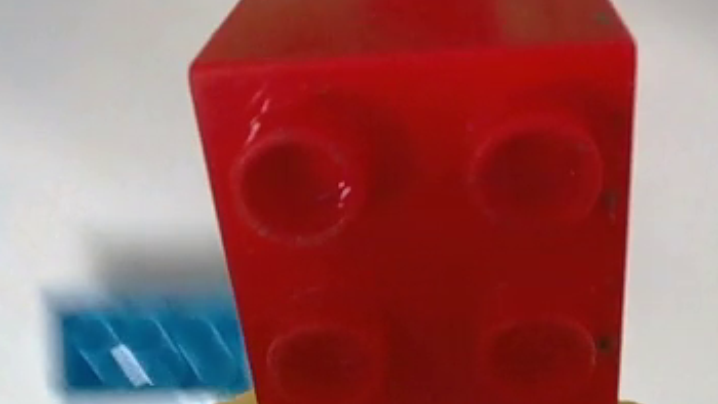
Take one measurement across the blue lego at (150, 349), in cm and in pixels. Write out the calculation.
Physical size ≈ 2.8 cm
Endpoints: (150, 296), (150, 390)
Apparent size = 390 - 296 = 94 px
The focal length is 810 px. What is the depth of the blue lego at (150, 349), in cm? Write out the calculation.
Distance = focal length × physical size / apparent size = 810 × 2.8 / 94 = 24.1 cm
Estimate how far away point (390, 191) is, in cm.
6.5
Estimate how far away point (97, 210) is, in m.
0.260
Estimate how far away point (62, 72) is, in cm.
26.1
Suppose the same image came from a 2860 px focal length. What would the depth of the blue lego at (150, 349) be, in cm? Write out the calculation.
Distance = focal length × physical size / apparent size = 2860 × 2.8 / 94 = 85.2 cm
